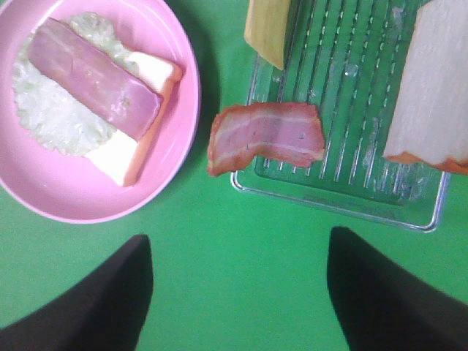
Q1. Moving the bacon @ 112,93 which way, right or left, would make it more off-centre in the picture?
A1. left

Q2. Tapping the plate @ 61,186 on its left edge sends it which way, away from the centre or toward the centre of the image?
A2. toward the centre

